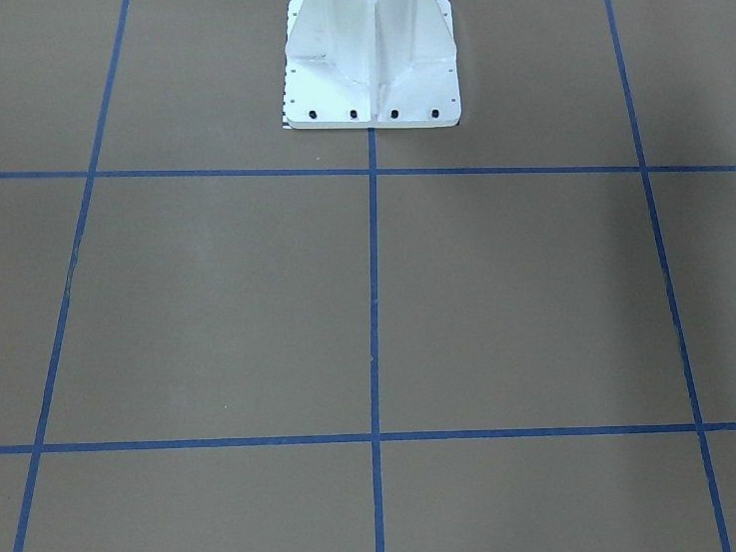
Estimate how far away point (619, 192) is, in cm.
100.5
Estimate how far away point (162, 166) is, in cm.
97.9
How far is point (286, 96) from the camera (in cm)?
103.6
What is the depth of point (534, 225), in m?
0.970
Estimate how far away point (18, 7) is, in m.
1.090
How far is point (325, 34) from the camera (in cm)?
101.4
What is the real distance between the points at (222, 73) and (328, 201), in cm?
29.1
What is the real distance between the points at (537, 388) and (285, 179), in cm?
46.3
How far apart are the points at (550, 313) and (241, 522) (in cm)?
46.8
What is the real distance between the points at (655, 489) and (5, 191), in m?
0.948
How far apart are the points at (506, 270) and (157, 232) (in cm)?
47.5
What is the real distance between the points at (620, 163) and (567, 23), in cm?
29.0
